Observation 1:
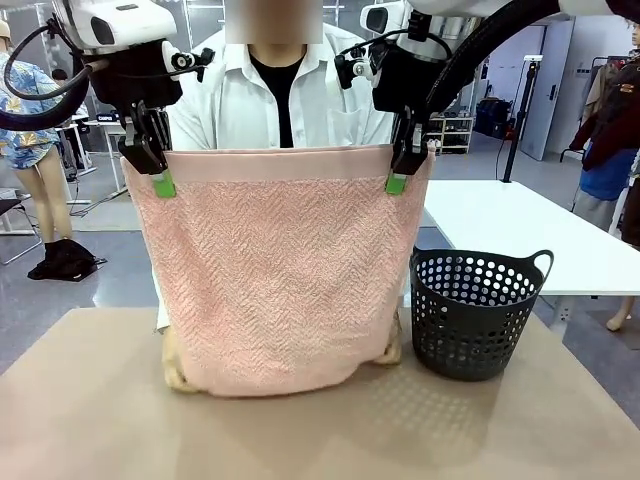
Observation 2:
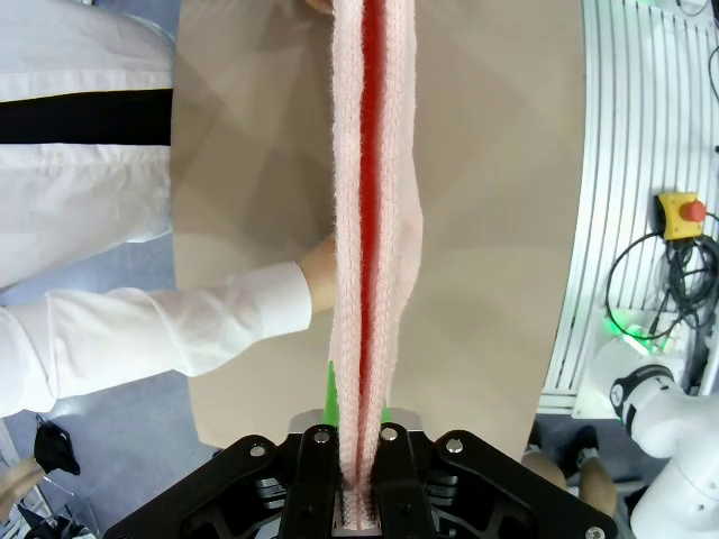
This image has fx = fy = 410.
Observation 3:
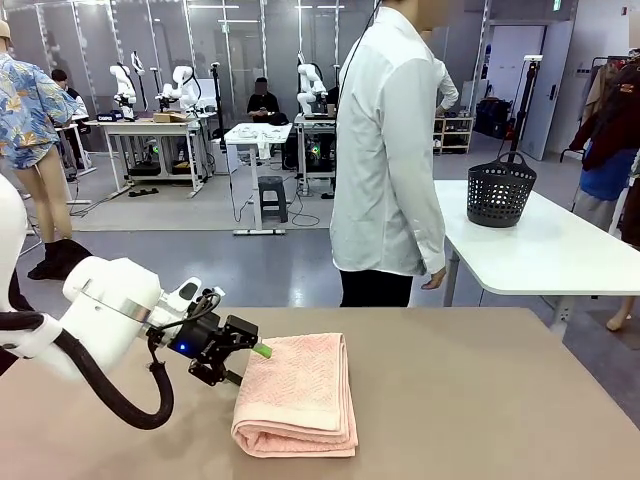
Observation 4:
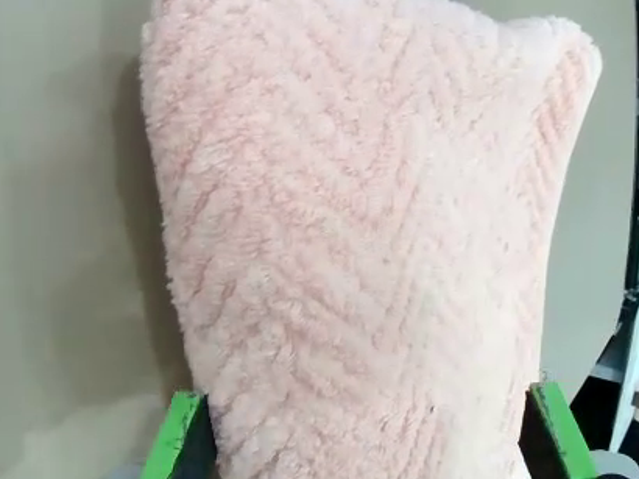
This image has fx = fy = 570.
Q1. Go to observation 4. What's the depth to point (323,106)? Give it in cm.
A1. 13.1

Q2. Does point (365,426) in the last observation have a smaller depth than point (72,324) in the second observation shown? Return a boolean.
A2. True

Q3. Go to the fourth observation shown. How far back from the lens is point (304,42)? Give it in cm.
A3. 12.5

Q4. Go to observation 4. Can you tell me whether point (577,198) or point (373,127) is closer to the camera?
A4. point (373,127)

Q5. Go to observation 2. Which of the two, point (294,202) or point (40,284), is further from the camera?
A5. point (40,284)

